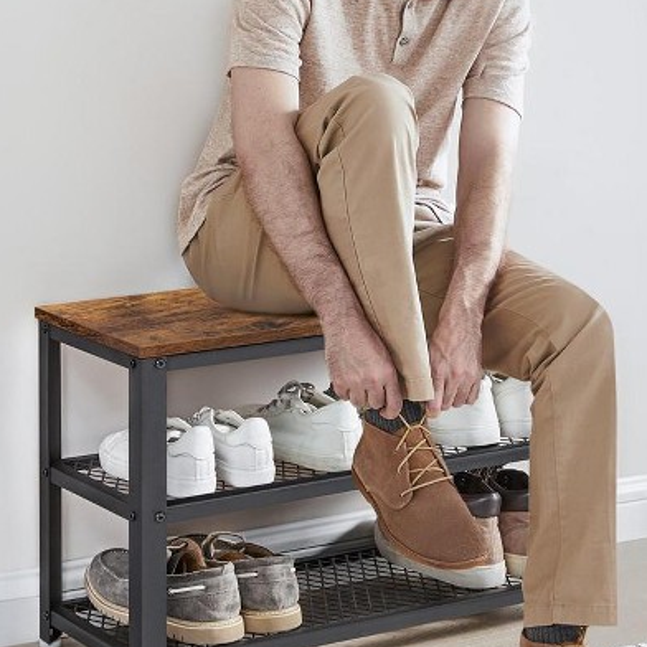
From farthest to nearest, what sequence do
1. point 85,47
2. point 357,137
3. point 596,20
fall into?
point 596,20 > point 85,47 > point 357,137

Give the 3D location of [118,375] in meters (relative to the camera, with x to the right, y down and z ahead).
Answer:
(-0.31, 0.08, 2.33)

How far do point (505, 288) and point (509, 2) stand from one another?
0.47 metres

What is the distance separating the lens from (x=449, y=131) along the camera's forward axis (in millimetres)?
2425

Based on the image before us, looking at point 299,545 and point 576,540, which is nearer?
point 576,540

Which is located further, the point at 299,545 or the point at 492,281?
the point at 299,545

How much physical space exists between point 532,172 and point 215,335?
0.82 metres

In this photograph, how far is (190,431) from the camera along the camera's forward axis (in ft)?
6.84

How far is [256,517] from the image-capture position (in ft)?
8.16

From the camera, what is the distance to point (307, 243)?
6.11 feet

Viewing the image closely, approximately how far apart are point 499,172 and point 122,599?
2.57 ft

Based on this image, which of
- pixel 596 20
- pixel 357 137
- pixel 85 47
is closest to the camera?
pixel 357 137

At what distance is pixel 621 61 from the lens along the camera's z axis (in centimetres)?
272

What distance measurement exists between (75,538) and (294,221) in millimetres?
739

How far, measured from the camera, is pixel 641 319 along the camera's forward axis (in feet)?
9.29

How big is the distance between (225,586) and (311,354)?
53 centimetres

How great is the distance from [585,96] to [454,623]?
943 mm

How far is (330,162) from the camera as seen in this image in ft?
5.97

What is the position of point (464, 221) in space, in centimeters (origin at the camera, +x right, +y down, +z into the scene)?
(19, -13, 205)

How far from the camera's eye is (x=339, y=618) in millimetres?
2256

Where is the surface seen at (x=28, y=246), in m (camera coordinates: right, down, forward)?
(-0.43, -0.11, 2.22)

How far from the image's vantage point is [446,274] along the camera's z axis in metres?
2.04

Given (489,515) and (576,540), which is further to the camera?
(489,515)
